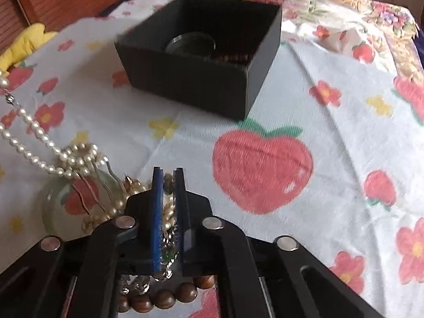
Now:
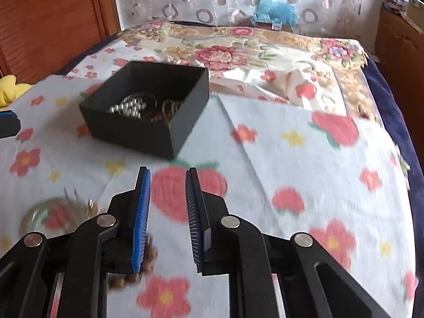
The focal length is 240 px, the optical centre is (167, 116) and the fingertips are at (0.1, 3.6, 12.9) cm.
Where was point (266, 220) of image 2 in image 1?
[357, 212]
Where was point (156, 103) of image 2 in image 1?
[215, 46]
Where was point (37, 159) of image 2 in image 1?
[60, 115]
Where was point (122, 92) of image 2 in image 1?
[171, 31]
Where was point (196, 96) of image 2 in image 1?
[272, 38]
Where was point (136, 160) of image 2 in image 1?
[193, 119]
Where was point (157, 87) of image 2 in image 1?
[214, 27]
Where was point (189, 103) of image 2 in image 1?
[267, 45]
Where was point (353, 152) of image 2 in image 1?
out of view
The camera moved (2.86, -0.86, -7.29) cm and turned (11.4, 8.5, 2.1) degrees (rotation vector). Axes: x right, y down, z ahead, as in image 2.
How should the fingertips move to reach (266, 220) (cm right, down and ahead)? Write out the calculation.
Same point in image 1: (357, 212)
Lens distortion: too large to triangulate
Estimated depth ~ 19.7 cm
Right of the camera ~ 9.2 cm
Down from the camera ~ 9.8 cm
From the fingertips = (right, down, depth) - fingertips = (9.2, 9.8, 19.7) - (0.1, 3.6, 12.9) = (9.1, 6.2, 6.8) cm
Would closing now pinch that exact spot? no
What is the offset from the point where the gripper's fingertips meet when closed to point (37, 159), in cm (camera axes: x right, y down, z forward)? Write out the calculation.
Same point in image 1: (60, 115)
Lens distortion: too large to triangulate
Estimated depth ~ 29.8 cm
Right of the camera ~ -18.4 cm
Down from the camera ~ 6.0 cm
From the fingertips = (right, down, depth) - fingertips = (-18.4, 6.0, 29.8) - (0.1, 3.6, 12.9) = (-18.5, 2.4, 16.9) cm
Would closing now pinch that exact spot? no
